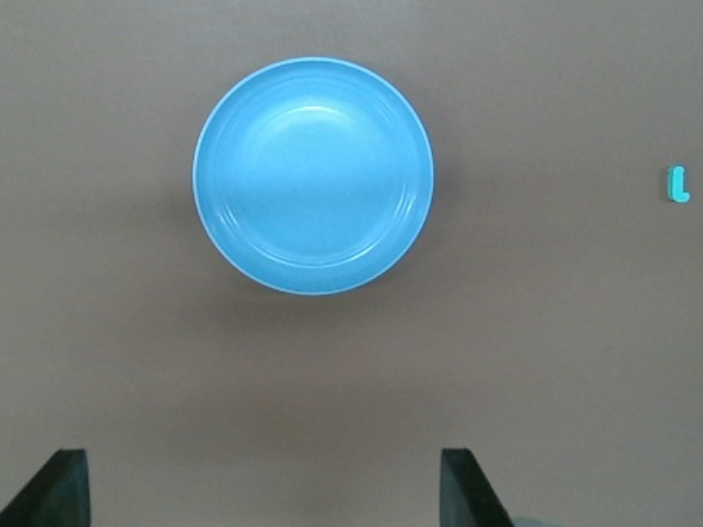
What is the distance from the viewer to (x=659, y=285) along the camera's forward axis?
565 mm

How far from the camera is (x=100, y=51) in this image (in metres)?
0.461

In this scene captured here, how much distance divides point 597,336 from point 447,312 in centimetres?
14.3

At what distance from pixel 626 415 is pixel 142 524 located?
490 mm

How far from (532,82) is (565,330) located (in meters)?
0.228

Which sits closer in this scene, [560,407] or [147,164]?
[147,164]

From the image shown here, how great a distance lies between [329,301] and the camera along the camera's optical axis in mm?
542

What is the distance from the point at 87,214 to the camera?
0.500m

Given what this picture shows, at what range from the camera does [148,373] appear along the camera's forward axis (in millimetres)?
548

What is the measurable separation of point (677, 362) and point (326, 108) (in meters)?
0.408

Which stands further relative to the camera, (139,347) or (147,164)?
(139,347)

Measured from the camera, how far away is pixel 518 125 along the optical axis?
510 millimetres

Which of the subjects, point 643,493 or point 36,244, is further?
point 643,493

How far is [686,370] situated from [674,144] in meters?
0.218

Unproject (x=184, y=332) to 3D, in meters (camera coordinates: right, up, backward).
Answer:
(-0.153, -0.062, -0.539)

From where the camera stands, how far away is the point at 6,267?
50.7cm

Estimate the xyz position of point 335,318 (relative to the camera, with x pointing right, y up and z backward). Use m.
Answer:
(-0.016, -0.049, -0.547)

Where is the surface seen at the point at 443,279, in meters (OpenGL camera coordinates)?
(0.081, -0.014, -0.545)

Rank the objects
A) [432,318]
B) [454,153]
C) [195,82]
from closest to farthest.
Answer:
[195,82] → [454,153] → [432,318]

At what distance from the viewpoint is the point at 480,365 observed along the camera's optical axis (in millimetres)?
574

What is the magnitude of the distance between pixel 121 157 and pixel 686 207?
49.3 cm

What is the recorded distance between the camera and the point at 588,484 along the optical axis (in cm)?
62.3

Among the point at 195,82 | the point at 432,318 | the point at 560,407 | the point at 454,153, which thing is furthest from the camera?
the point at 560,407
